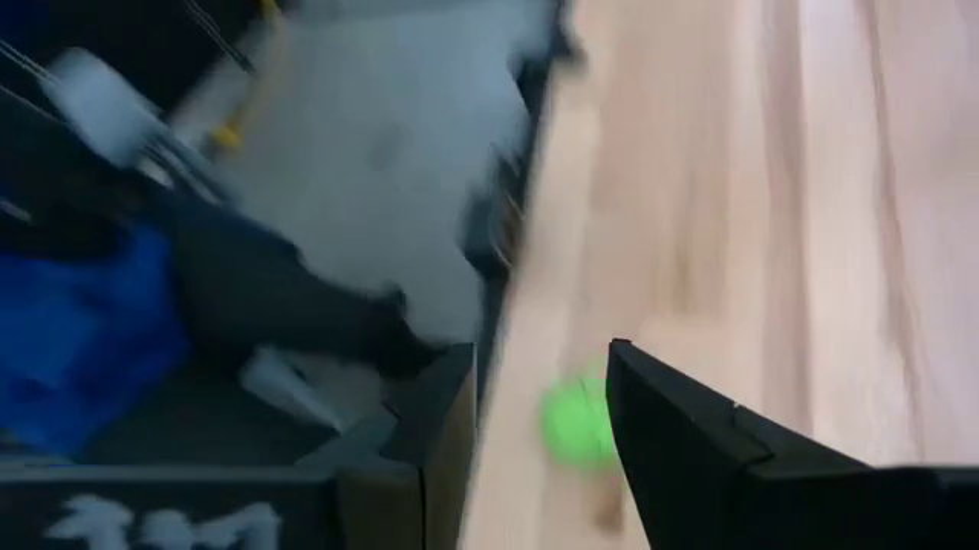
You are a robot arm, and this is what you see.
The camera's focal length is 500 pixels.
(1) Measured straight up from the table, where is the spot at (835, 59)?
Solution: It's 0.0 inches up.
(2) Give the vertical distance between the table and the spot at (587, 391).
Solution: Its height is 1.4 inches.
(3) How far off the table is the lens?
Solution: The camera is at 12.3 inches.
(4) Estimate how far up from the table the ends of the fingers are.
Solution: The tips are 8.2 inches up.
